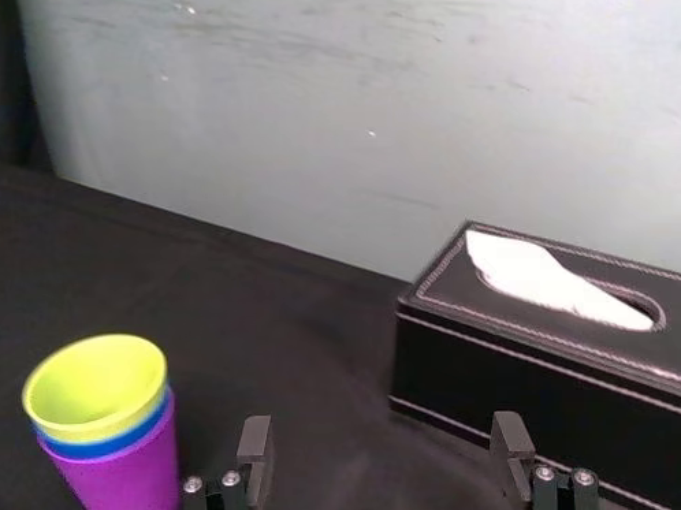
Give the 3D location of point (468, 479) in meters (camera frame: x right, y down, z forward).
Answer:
(0.079, 0.139, 0.327)

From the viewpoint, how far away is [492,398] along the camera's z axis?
0.324 metres

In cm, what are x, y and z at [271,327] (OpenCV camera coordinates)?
(-5.8, 6.1, 45.6)

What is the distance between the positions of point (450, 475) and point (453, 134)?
0.472 m

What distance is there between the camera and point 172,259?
55.0cm

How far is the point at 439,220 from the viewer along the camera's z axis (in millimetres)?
760

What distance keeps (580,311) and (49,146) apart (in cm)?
119.1

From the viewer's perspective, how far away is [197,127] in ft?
3.038

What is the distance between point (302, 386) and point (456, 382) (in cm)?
12.0

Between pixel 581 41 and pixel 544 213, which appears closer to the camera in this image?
pixel 581 41

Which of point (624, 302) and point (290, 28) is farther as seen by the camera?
point (290, 28)

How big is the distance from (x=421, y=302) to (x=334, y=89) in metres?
0.505

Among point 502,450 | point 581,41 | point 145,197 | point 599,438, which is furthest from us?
point 145,197

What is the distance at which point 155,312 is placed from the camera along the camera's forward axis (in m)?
0.473

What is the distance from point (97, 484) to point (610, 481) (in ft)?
0.915

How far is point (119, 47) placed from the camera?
3.070ft

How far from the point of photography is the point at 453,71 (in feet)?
2.159

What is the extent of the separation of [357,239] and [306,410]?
0.498m

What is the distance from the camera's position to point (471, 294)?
1.097 ft

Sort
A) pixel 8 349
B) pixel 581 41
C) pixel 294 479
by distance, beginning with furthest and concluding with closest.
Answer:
pixel 581 41 → pixel 8 349 → pixel 294 479

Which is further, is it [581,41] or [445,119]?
[445,119]

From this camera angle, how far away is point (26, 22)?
40.69 inches

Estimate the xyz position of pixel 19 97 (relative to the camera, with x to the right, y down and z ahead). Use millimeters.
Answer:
(-567, -278, 959)
